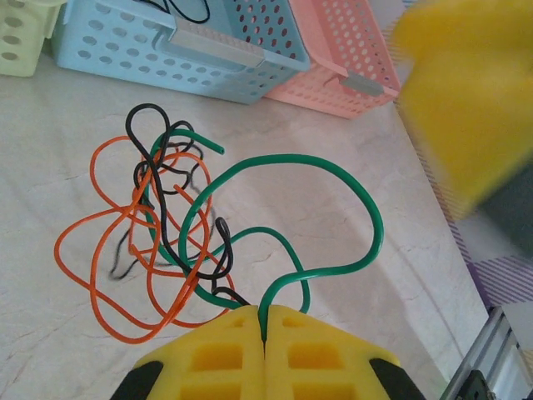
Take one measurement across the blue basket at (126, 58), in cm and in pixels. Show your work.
Real span ≈ 21.0 cm
Edges: (53, 52), (306, 52)
Apparent span = 306 − 53 = 253 px
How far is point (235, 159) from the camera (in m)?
0.322
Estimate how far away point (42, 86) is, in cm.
23.0
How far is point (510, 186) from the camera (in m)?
0.086
